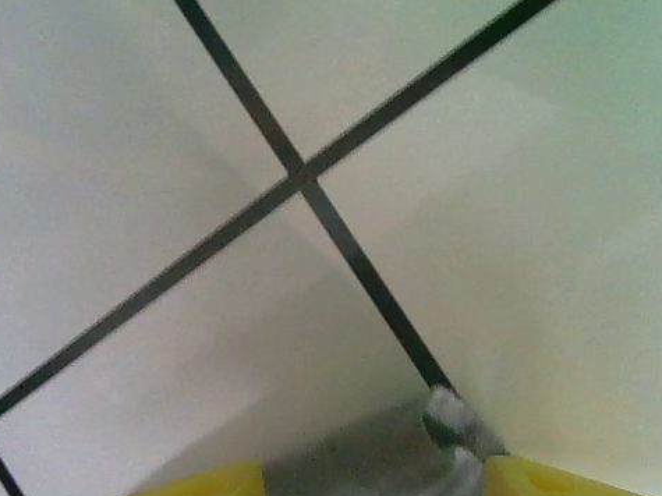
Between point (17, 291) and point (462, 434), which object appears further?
point (17, 291)

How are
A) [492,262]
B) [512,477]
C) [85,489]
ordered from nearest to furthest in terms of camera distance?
[512,477] < [492,262] < [85,489]

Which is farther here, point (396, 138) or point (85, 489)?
point (85, 489)

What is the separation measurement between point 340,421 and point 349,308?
0.022 meters

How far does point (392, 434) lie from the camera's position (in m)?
0.103

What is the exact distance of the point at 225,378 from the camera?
11.3 centimetres

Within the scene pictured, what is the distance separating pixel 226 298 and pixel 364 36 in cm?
5.7

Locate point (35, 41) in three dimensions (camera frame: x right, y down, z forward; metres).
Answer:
(-0.062, -0.044, 0.122)

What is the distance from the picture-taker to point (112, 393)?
0.394ft

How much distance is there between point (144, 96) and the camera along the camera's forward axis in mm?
116

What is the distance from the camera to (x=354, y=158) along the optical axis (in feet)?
0.341

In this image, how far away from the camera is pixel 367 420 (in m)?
0.104

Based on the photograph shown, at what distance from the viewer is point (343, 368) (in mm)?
106

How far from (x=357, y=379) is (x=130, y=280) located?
0.052m

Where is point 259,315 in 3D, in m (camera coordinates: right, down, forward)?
(-0.014, 0.014, 0.110)

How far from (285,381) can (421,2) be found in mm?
75

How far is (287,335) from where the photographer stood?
109mm

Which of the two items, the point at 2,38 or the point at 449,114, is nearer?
the point at 449,114

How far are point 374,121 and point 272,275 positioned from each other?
3.5 cm

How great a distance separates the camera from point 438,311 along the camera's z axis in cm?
10.0

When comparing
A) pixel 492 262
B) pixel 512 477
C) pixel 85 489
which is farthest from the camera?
pixel 85 489

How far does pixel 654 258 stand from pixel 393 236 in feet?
0.147

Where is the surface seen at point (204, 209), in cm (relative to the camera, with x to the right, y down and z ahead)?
(-2.5, -0.8, 11.3)
